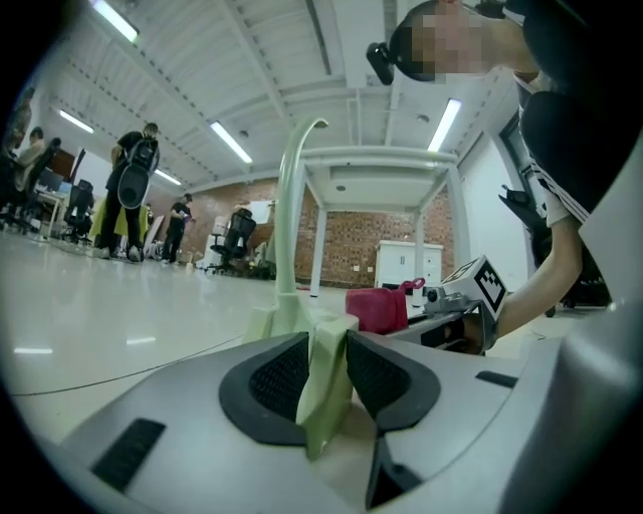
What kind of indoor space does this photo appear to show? An office or workshop
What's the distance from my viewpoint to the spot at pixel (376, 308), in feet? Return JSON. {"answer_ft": 0.5}
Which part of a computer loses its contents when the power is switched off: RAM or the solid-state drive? RAM
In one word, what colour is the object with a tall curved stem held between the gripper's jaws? Green
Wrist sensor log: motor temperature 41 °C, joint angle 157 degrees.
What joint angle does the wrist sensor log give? 157 degrees
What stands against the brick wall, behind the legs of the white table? A white cabinet
